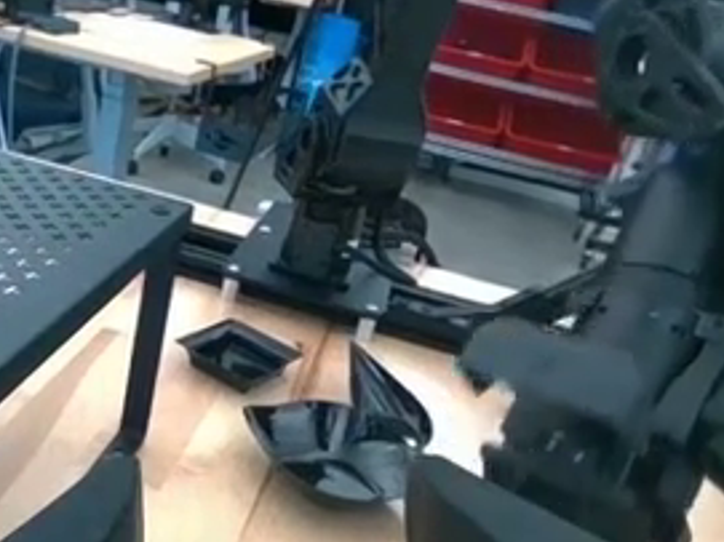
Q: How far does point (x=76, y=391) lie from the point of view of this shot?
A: Close to 48.3 cm.
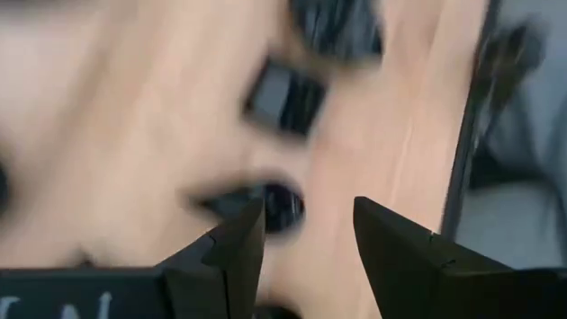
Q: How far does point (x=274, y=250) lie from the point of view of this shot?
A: Close to 23.9 cm.
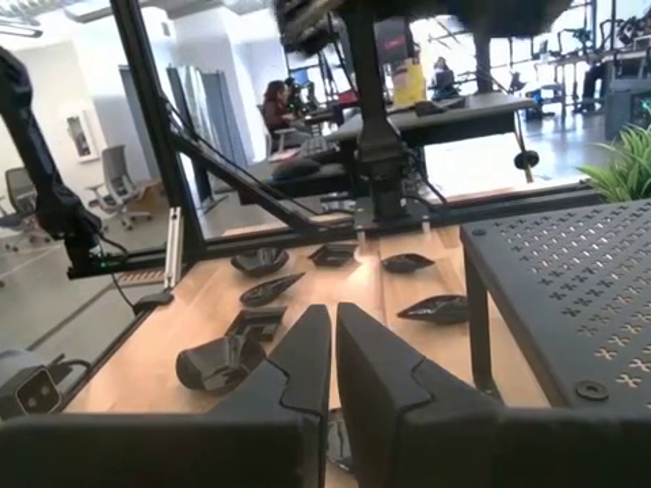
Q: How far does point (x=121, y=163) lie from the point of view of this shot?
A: Close to 373.9 cm.
